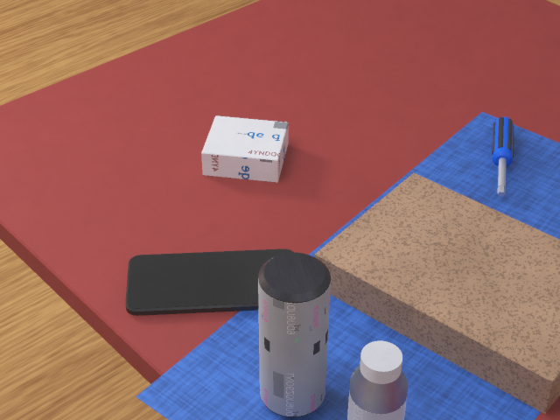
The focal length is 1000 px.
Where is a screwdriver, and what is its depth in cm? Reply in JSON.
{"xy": [502, 149], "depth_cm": 104.9}
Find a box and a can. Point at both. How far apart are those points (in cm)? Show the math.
Box: pixel (245, 149), depth ≈ 103.4 cm
Can: pixel (293, 333), depth ≈ 73.3 cm
Difference in the image plane ≈ 16.0 cm
Depth difference = 103.4 - 73.3 = 30.1 cm
Distance = √(difference in the image plane² + depth difference²) = √(16.0² + 30.1²) = 34.1 cm
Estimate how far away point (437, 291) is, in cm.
85.4
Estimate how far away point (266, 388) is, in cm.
78.6
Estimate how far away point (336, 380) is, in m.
0.83
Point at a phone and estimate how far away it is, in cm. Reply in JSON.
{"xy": [195, 282], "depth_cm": 90.7}
